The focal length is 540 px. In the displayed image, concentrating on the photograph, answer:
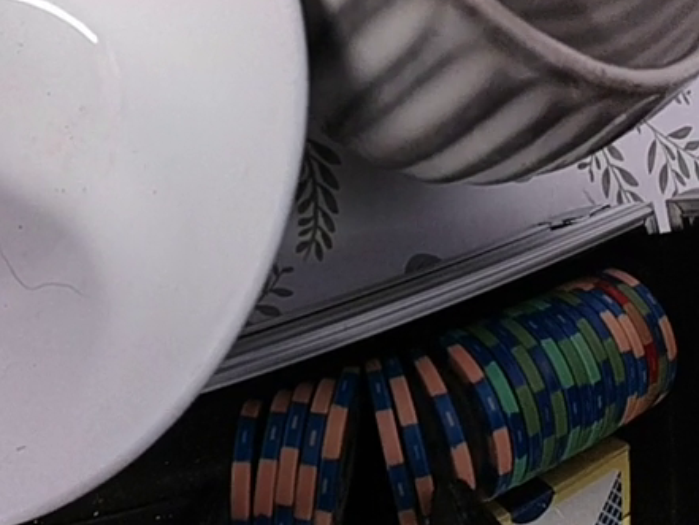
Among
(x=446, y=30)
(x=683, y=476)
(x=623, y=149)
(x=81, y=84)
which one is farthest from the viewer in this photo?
(x=623, y=149)

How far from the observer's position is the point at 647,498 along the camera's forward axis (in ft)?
0.407

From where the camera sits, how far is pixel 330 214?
0.130 m

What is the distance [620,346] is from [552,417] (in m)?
0.022

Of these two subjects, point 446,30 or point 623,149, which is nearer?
point 446,30

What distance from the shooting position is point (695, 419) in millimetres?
119

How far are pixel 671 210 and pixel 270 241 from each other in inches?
4.19

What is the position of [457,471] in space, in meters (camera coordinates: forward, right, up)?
(0.093, 0.020, -0.038)

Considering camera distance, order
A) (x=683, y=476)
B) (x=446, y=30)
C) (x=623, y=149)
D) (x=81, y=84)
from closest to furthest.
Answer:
1. (x=446, y=30)
2. (x=81, y=84)
3. (x=683, y=476)
4. (x=623, y=149)

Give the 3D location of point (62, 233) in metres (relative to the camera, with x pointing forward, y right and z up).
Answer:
(0.100, -0.059, 0.005)

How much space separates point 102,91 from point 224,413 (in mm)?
72

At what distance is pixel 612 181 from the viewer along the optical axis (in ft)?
0.511

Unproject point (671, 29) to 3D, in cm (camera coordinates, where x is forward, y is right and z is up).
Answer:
(8.6, 6.4, 4.4)

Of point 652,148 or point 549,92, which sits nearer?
point 549,92

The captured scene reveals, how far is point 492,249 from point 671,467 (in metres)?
0.078

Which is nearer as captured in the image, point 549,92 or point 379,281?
point 549,92

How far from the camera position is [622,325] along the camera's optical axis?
0.353 feet

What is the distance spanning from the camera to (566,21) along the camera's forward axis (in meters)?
0.123

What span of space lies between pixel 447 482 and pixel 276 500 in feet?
0.104

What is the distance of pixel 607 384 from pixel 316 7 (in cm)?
9.1

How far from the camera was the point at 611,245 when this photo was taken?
119 mm

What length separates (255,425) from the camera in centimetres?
10.1

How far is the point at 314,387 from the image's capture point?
0.340ft
